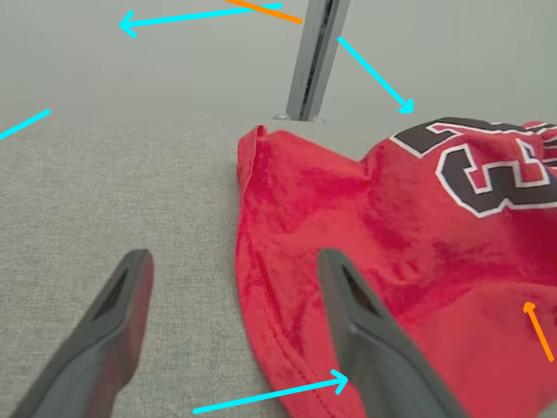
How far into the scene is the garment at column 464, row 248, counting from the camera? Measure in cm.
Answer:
23.2 cm
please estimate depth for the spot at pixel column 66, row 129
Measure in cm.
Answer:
34.3 cm
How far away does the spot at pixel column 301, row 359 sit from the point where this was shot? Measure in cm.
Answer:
18.2 cm
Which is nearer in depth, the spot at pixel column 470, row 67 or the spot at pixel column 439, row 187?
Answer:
The spot at pixel column 439, row 187
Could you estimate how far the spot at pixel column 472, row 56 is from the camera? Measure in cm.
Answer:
78.9 cm
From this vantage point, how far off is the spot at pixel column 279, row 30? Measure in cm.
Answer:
69.0 cm
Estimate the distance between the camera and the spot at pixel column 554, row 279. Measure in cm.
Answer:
24.8 cm
